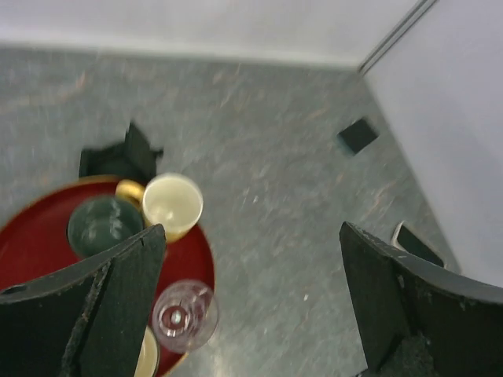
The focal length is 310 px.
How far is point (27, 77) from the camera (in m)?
0.517
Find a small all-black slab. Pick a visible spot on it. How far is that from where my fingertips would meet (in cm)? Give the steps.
Where the fingertips would meet: pixel (252, 227), depth ≈ 14.9 cm
Small all-black slab: pixel (357, 135), depth ≈ 79.7 cm
Forward = object depth − fingertip depth = 79.7 − 14.9 = 64.8 cm
Right of the fingertips ≈ 26.6 cm
Down from the fingertips ≈ -15.9 cm
Straight-line distance = √(forward² + right² + down²) = √(64.8² + 26.6² + (-15.9)²) = 71.8 cm
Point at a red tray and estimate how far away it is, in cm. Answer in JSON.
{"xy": [31, 216], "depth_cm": 42.9}
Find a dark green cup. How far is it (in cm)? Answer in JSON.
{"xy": [102, 224], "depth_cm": 43.3}
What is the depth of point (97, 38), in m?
0.600
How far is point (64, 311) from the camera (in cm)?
7.0
